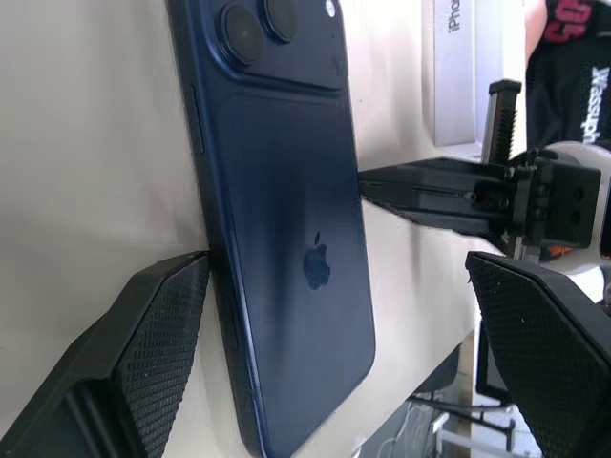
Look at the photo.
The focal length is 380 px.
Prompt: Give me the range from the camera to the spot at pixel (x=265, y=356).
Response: approximately 105 millimetres

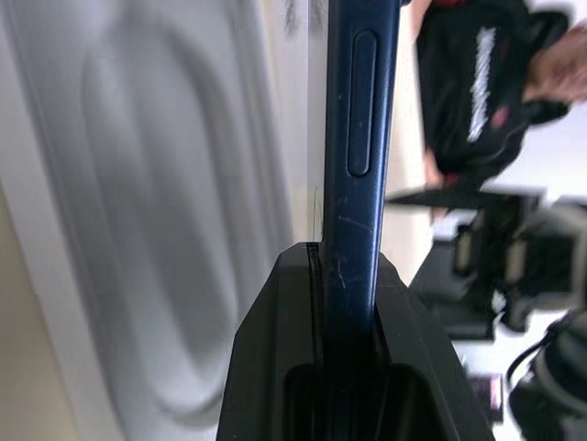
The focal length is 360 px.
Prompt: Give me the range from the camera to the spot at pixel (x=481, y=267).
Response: approximately 205 millimetres

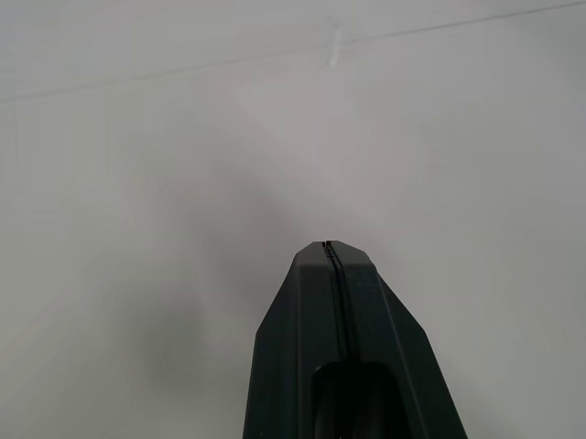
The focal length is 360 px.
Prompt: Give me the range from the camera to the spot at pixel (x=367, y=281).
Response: approximately 69 millimetres

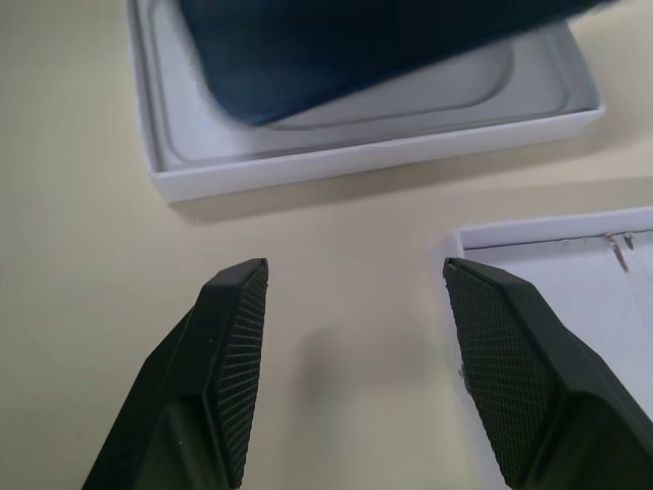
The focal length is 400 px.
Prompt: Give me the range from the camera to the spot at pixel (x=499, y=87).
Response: approximately 149 millimetres

